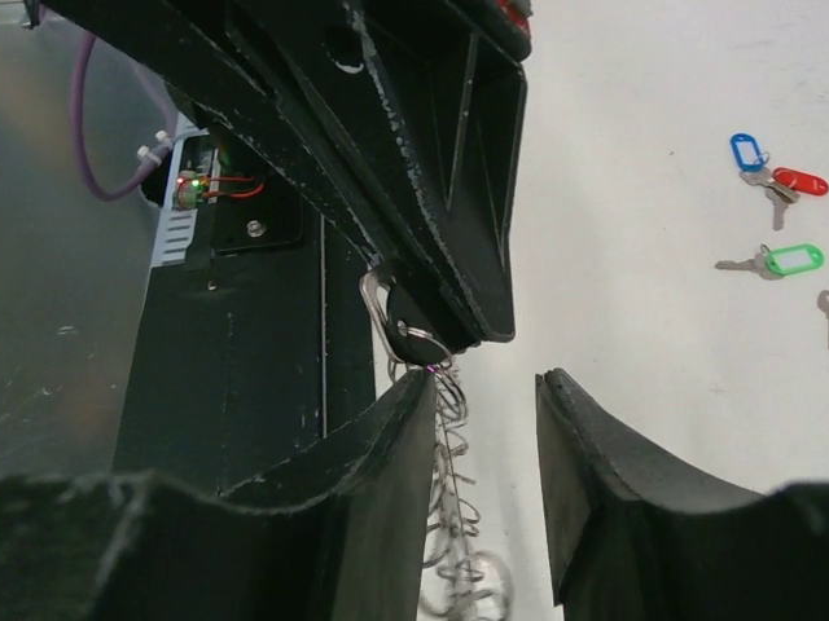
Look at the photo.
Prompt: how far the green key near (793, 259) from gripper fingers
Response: Approximately 15.0 in.

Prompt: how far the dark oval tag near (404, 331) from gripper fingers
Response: Approximately 1.1 in.

